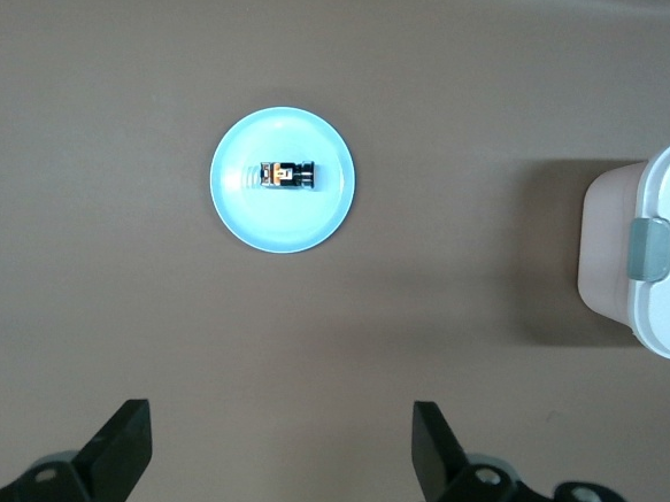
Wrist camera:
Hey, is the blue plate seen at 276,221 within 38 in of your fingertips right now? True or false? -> true
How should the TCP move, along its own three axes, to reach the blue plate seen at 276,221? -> left by 1.3 in; up by 2.9 in; forward by 17.0 in
